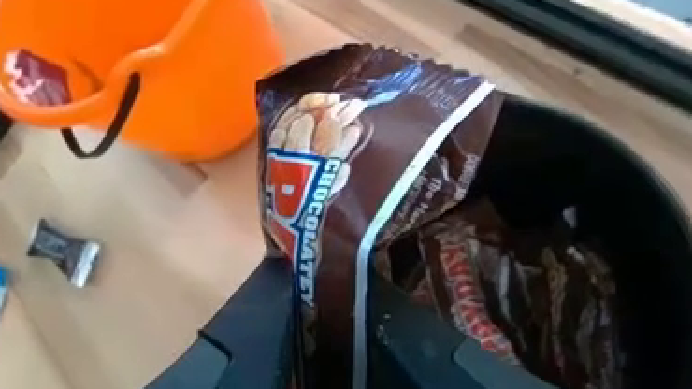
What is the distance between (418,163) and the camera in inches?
3.65

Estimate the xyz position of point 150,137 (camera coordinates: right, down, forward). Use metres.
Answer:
(-0.111, -0.032, 0.334)

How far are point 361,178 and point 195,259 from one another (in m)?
0.310

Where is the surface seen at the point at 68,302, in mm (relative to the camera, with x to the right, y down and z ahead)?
(-196, 76, 408)

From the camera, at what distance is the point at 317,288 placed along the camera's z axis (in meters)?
0.093

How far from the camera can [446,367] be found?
6.9cm

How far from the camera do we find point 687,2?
119.1cm

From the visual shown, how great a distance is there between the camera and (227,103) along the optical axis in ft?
1.121

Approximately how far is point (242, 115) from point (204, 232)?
0.082 metres

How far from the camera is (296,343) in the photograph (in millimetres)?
93

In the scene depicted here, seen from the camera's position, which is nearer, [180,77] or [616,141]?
[616,141]

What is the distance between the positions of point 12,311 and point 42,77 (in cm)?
18.7

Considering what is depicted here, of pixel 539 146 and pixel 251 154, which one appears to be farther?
pixel 251 154

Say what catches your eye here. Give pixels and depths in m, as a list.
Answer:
- brown candy wrapper (350, 212): 0.093 m

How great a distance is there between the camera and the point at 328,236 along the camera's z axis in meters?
0.093

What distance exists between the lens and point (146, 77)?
0.271 metres

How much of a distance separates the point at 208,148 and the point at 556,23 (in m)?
0.211

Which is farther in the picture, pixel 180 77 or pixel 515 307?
pixel 180 77
